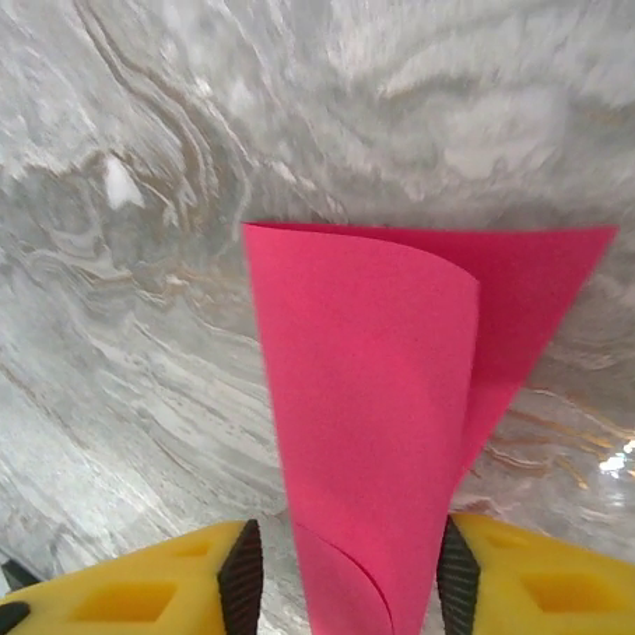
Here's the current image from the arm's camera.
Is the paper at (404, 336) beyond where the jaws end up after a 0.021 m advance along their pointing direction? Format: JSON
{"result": true}

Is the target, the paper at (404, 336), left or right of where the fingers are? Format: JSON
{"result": "right"}

